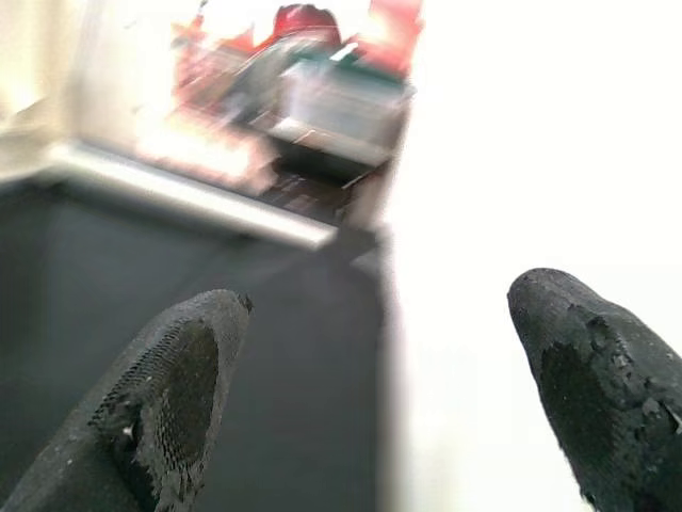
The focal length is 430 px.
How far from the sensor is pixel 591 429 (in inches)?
2.67

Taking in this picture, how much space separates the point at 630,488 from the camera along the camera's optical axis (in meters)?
0.06

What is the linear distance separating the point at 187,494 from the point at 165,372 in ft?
0.07

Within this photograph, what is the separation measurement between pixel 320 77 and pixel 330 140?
138 mm

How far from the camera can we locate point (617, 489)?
0.06m

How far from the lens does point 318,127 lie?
3.089 feet

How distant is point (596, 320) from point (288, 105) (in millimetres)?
966

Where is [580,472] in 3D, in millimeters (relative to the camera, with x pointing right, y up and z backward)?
(42, -39, -72)

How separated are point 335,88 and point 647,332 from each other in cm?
92.8

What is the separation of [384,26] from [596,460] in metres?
1.02

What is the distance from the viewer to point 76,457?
54mm

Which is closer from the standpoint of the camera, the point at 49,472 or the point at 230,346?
the point at 49,472

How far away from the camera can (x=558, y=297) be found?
8.1cm

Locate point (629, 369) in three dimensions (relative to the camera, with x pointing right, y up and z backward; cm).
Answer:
(4.3, -1.8, -6.1)

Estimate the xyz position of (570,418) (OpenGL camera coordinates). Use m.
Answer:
(0.041, -0.030, -0.074)

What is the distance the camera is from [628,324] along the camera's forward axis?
0.07 meters

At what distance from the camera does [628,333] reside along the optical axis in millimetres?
66

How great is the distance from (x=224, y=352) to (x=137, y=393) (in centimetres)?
2.4

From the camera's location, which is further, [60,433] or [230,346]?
[230,346]

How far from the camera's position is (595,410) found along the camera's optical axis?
2.64 inches
